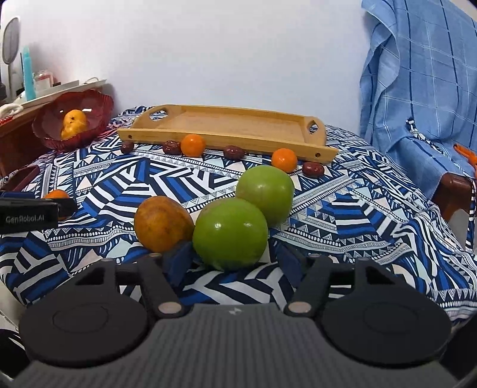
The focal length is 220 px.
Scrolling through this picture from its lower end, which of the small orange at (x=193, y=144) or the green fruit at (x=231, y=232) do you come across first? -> The green fruit.
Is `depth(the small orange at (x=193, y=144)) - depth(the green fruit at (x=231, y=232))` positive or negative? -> Positive.
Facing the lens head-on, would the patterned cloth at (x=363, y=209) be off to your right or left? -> Left.
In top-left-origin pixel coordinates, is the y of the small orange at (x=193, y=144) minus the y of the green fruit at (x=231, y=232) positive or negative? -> Negative.
